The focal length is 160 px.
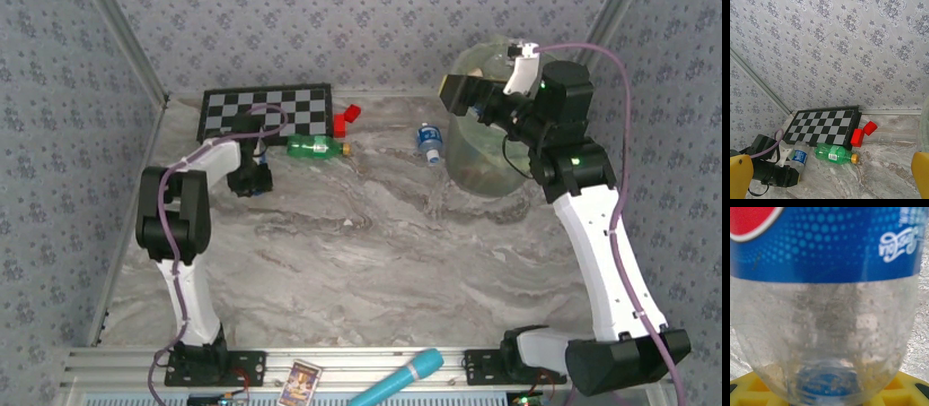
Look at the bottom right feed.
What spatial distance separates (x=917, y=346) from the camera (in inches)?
3.88

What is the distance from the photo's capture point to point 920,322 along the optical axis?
0.311ft

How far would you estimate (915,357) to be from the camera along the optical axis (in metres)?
0.100

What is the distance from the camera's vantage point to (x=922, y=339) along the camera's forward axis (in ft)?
0.320

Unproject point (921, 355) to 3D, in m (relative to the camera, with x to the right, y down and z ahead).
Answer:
(0.056, 0.030, 0.100)

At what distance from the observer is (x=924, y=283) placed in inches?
3.51

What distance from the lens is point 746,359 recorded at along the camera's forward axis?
0.281 ft

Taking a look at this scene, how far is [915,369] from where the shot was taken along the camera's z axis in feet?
0.336

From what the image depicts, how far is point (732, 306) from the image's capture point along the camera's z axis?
8.4cm

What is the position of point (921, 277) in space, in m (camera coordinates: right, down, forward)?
(0.049, -0.016, 0.088)

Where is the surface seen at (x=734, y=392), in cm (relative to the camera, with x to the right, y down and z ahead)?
(-3.4, 3.1, 5.6)

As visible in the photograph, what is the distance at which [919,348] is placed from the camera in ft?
0.324
